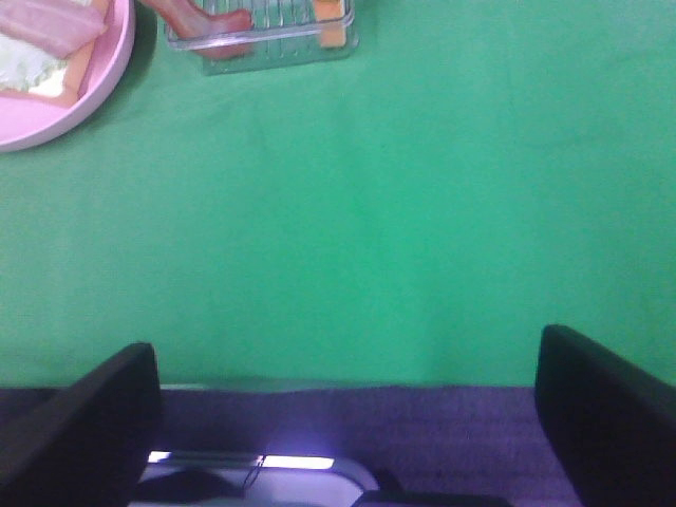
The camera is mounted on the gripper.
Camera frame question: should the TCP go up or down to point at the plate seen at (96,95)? Seen from the hand camera, aiming at the plate seen at (96,95) calls for a shift up.
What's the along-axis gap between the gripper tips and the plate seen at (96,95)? Measured along the approach axis, the fingertips are short of the plate seen at (96,95) by 31.0 cm.
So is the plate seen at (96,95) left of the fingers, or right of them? For alignment with the plate seen at (96,95), the direction of travel is left.
